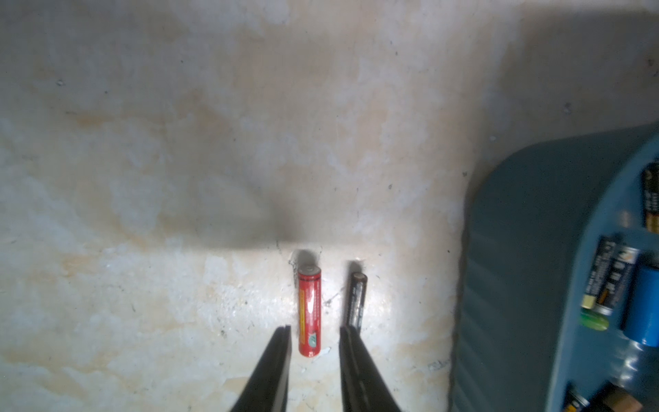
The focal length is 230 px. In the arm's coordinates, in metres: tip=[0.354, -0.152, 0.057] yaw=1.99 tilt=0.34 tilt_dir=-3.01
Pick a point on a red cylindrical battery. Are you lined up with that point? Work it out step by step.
Red cylindrical battery: at (307, 272)
Going straight down, the gripper lands at: (316, 298)
Offset right in the picture ≈ -0.005 m
Offset up in the picture ≈ 0.013 m
Picture right, in the arm's axes = (cos(yaw), sin(yaw)) = (cos(1.99), sin(1.99)) = (-0.407, 0.913)
Picture up, in the arm's axes = (-sin(yaw), cos(yaw)) = (-0.913, -0.407)
Move = offset right × picture right + offset up × picture up = -0.005 × (-0.407, 0.913) + 0.013 × (-0.913, -0.407) = (-0.010, -0.010) m
New position = tip + move = (0.354, -0.152) + (-0.010, -0.010) = (0.344, -0.162) m
Distance to move = √((-0.010)² + (-0.010)²) = 0.014 m
Lined up (within 0.02 m)? 0.014 < 0.02, so yes
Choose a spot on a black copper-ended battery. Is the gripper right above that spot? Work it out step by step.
Black copper-ended battery: at (358, 278)
Going straight down, the gripper lands at: (316, 298)
Offset right in the picture ≈ 0.024 m
Offset up in the picture ≈ 0.008 m
Picture right, in the arm's axes = (cos(yaw), sin(yaw)) = (cos(1.99), sin(1.99)) = (-0.407, 0.913)
Picture up, in the arm's axes = (-sin(yaw), cos(yaw)) = (-0.913, -0.407)
Move = offset right × picture right + offset up × picture up = 0.024 × (-0.407, 0.913) + 0.008 × (-0.913, -0.407) = (-0.017, 0.019) m
New position = tip + move = (0.354, -0.152) + (-0.017, 0.019) = (0.337, -0.133) m
Distance to move = √((-0.017)² + 0.019²) = 0.025 m
Lined up (within 0.02 m)? 0.025 ≥ 0.02, so no
